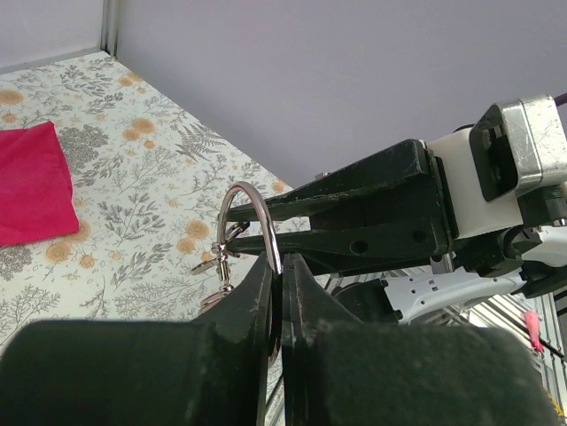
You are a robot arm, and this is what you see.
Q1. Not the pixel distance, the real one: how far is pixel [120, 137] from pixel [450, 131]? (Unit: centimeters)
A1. approx 61.4 centimeters

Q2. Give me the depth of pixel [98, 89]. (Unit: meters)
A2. I'd estimate 0.703 meters.

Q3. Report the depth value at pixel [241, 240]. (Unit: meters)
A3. 0.199 meters or so.

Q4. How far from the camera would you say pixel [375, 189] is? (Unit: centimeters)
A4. Close to 19.6 centimeters.

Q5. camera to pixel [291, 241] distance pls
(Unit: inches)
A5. Close to 7.8 inches.

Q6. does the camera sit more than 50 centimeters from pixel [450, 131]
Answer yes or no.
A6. yes

